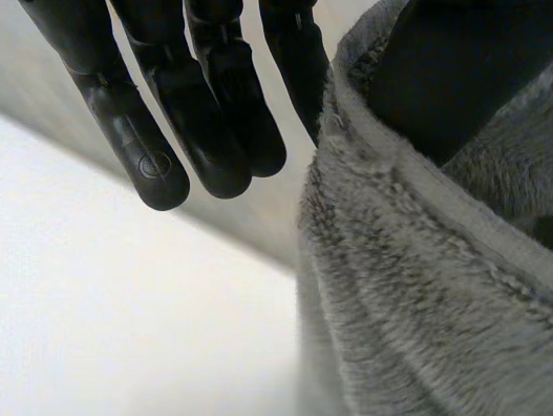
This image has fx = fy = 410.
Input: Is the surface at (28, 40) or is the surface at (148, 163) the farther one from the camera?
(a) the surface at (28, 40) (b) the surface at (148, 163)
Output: a
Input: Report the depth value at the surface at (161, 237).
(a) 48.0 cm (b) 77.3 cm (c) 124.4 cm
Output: a
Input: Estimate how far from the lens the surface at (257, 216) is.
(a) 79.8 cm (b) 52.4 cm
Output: b
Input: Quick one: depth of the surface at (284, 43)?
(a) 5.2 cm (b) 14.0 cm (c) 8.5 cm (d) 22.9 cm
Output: b
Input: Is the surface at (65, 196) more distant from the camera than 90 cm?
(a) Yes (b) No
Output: b
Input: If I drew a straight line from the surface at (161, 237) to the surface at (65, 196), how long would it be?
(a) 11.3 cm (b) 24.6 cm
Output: a
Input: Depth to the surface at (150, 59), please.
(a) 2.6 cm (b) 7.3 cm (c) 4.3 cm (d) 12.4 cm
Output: d
